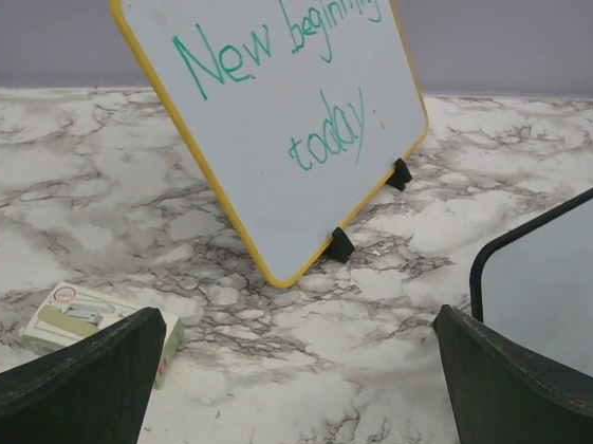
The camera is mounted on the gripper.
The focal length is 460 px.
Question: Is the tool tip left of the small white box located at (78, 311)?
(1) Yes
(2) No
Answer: 2

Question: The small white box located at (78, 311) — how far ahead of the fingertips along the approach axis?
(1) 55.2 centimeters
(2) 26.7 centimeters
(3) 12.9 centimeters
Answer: 3

